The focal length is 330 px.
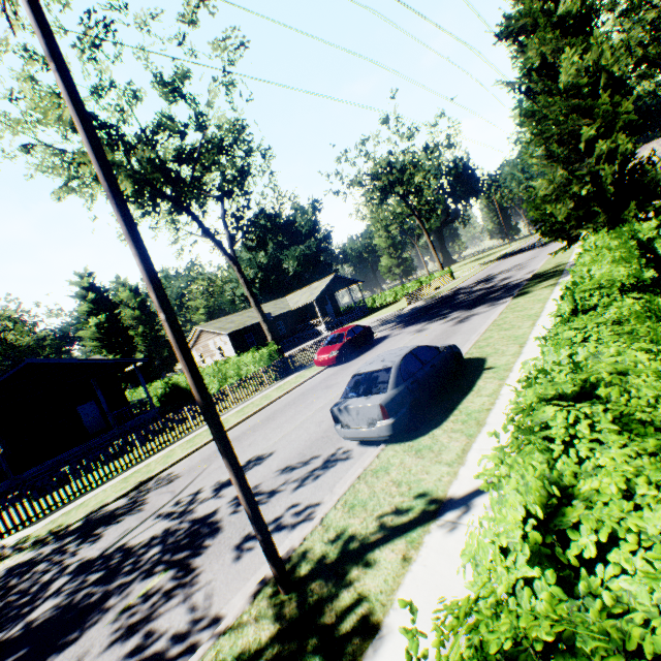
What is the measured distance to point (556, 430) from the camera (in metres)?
2.52

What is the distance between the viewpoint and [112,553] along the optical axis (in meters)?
7.59

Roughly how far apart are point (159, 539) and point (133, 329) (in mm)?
69654

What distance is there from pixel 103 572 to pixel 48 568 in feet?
8.35

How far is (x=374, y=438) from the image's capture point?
732 centimetres

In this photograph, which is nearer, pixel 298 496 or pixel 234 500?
pixel 298 496

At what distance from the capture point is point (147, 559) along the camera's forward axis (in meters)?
6.77

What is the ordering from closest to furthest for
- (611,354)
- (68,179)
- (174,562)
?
(611,354) → (174,562) → (68,179)

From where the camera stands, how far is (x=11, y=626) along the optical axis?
6.29 metres

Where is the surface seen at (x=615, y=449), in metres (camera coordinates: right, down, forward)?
(1.90, 0.80, 2.21)

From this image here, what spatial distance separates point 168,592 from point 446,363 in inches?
307

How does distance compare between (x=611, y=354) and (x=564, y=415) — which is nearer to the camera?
(x=564, y=415)

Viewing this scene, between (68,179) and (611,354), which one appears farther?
(68,179)

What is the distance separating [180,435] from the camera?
16.1m

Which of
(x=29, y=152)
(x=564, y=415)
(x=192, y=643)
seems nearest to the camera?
(x=564, y=415)

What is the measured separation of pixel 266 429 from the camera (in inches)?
482

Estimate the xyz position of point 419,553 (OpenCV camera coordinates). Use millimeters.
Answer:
(1150, 2865, 4254)

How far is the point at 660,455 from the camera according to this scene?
6.05 ft

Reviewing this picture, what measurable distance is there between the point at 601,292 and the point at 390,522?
5.42 metres

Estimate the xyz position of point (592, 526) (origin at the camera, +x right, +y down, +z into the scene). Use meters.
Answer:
(1.32, 0.99, 1.67)

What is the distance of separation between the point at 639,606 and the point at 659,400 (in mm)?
1988

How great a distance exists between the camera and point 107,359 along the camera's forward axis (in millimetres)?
20781

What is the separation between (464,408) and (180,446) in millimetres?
12063
